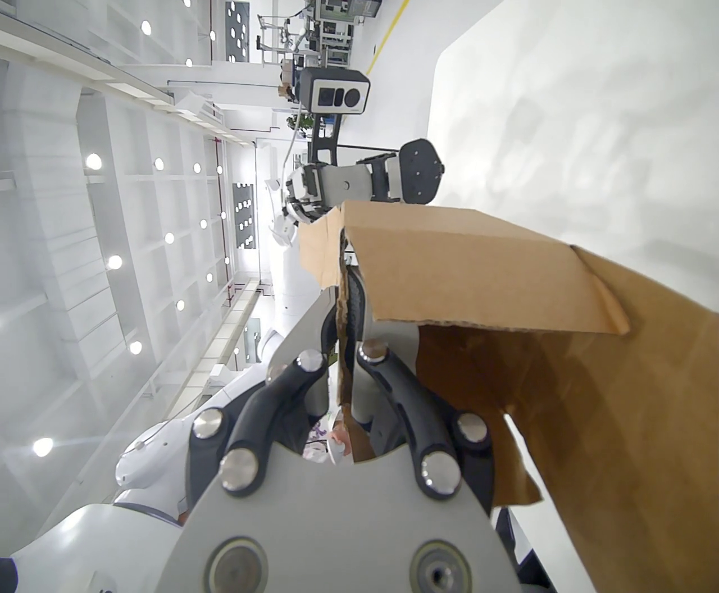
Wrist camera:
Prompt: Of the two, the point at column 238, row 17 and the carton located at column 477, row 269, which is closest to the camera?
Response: Looking at the point at column 238, row 17 and the carton located at column 477, row 269, what sits nearer the lens is the carton located at column 477, row 269.

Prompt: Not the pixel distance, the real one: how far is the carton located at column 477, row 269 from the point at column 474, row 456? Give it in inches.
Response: The straight-line distance between the carton located at column 477, row 269 and the point at column 474, row 456 is 2.0 in.

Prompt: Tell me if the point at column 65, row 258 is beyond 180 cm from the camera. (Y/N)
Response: Y.

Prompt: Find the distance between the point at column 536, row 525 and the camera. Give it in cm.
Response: The camera sees the point at column 536, row 525 at a depth of 26.9 cm.

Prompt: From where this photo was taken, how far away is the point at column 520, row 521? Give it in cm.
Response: From the lens, the point at column 520, row 521 is about 29.2 cm away.

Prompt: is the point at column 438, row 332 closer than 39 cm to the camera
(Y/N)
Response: Y.

